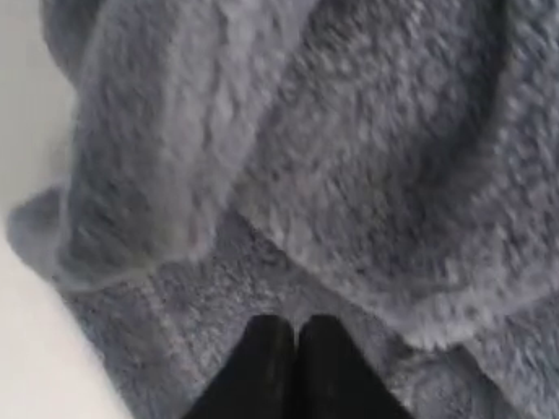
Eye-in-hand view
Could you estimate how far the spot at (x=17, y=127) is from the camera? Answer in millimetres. 217 mm
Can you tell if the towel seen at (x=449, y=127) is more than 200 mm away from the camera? no
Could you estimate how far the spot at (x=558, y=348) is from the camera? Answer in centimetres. 15.6 cm
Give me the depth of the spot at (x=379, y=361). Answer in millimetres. 195 mm
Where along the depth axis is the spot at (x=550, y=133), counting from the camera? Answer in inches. 4.7 in
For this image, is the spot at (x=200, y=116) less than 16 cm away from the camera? yes
